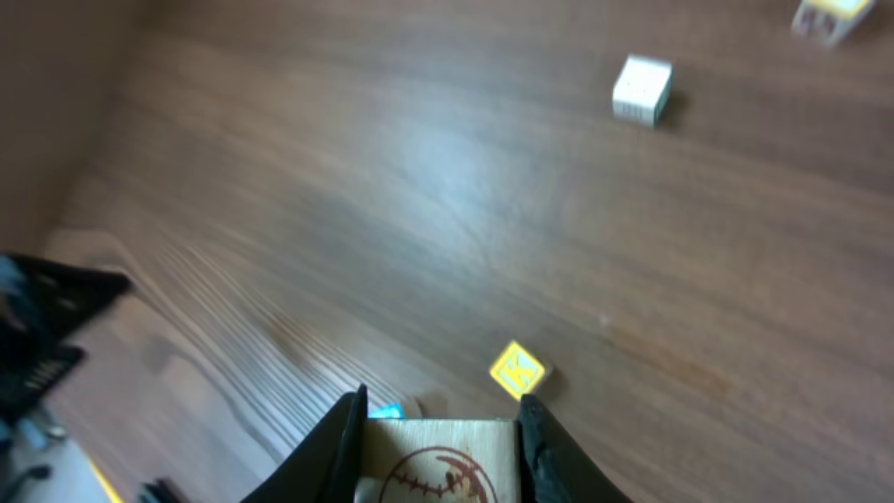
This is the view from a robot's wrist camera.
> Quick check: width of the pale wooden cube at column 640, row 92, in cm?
3.6 cm
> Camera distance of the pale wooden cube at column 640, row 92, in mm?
313 mm
